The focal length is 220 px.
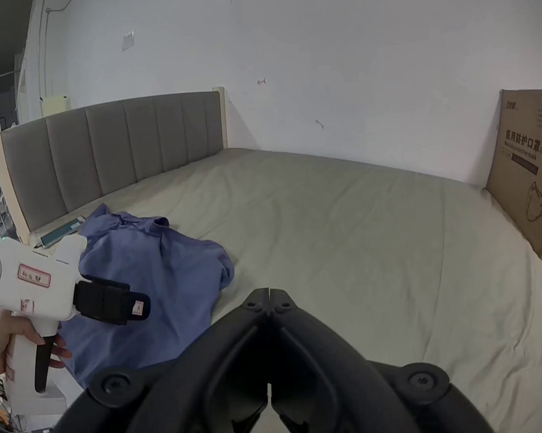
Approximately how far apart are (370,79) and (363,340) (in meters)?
1.035

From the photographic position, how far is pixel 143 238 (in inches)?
17.76

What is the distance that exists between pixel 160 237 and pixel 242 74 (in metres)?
1.059

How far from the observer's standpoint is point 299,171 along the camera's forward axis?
2.880 feet

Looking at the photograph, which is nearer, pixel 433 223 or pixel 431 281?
pixel 431 281

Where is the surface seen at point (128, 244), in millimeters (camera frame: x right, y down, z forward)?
(-322, 69, 440)

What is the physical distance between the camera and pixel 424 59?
66.6 cm

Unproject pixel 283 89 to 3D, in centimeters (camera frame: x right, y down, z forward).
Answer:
(6.6, -66.2, 103.6)

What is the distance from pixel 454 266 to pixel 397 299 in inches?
7.21

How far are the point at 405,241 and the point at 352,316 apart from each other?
25.6cm

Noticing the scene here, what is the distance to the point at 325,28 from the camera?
0.791 meters

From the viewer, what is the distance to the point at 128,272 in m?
0.364

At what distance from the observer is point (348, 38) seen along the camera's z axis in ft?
2.536

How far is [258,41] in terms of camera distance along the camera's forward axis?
95.1 centimetres

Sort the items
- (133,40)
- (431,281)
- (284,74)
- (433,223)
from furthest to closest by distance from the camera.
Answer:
(133,40) → (284,74) → (433,223) → (431,281)

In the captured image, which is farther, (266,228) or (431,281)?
(266,228)

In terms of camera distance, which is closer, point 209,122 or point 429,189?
point 429,189

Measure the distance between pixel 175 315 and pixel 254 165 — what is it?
747mm

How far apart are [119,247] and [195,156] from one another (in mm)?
772

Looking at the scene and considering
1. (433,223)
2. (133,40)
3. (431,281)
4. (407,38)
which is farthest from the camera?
(133,40)

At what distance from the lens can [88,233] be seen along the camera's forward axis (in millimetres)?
440

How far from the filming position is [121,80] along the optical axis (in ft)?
5.018

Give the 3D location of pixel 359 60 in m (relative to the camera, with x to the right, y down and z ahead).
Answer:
(0.416, -0.711, 0.806)
